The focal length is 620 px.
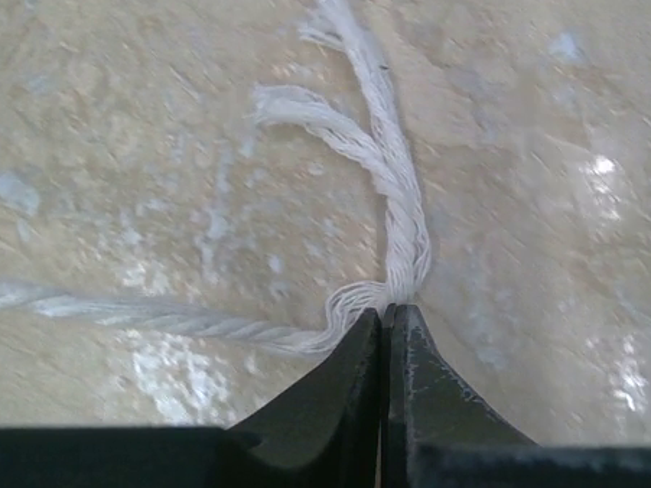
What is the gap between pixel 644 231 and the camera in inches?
5.89

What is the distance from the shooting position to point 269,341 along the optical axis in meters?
0.157

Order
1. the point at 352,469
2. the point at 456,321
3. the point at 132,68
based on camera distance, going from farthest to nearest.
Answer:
1. the point at 132,68
2. the point at 456,321
3. the point at 352,469

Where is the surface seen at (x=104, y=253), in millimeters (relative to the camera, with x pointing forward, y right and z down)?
(167, -54, 2)

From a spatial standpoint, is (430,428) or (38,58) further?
(38,58)

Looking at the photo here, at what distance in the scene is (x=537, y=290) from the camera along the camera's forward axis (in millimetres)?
151

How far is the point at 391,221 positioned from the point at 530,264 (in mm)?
37

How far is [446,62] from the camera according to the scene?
16.4 cm

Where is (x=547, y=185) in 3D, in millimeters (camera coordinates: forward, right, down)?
(155, 58, -15)

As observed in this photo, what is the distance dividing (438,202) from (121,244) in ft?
0.265

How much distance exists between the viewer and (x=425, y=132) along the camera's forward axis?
0.161 metres

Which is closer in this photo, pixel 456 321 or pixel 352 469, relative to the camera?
pixel 352 469

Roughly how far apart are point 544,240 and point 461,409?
0.081 m

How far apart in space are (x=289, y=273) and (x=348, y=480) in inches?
3.60

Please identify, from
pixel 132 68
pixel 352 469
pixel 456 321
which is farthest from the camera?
pixel 132 68

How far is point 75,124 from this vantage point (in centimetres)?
17.3

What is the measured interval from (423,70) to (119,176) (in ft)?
0.277

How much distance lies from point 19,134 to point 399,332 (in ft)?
0.380

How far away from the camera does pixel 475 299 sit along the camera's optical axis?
152 millimetres

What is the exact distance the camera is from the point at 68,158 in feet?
0.565

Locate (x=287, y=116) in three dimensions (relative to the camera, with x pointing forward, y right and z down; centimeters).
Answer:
(16.7, -0.9, -3.4)

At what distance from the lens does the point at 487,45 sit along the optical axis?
0.163 meters

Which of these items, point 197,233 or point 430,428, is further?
point 197,233
